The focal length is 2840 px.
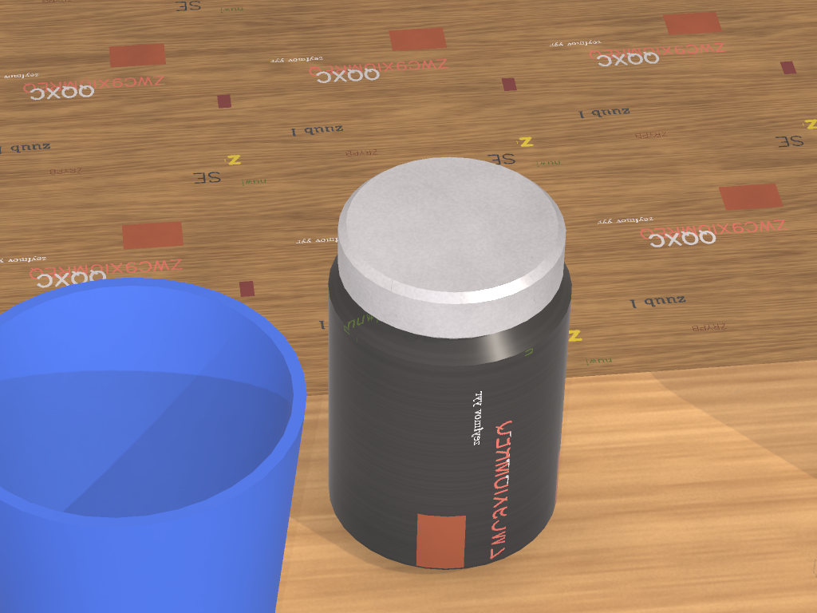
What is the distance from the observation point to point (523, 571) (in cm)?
74.9

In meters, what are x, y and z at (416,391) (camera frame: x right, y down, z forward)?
(0.002, 0.021, 0.701)

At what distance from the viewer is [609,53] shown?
2233 mm

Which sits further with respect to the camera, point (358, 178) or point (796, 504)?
point (358, 178)

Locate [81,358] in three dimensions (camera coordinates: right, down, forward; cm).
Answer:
(-7.8, 1.2, 67.8)

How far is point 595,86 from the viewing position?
86.61 inches

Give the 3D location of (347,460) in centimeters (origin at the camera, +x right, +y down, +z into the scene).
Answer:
(-1.6, 4.0, 73.4)

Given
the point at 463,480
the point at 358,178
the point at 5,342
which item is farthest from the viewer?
the point at 358,178

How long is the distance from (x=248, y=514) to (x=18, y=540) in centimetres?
5.1

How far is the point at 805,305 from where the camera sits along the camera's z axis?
2.010 metres

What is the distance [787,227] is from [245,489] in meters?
1.493

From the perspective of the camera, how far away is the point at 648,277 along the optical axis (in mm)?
2030

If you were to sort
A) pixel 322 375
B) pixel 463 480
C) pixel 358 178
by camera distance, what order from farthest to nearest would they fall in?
pixel 358 178 > pixel 322 375 > pixel 463 480

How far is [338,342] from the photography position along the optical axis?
0.713 meters

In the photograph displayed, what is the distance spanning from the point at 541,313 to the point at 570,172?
1422 mm

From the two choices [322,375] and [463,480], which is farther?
[322,375]

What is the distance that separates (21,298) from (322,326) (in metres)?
0.214

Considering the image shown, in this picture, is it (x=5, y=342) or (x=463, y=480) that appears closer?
(x=5, y=342)

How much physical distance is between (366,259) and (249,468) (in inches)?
2.30

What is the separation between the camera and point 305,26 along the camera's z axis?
225.3cm

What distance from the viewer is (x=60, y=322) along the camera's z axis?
0.670 metres

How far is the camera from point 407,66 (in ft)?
7.268

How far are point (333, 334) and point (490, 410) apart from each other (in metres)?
0.045
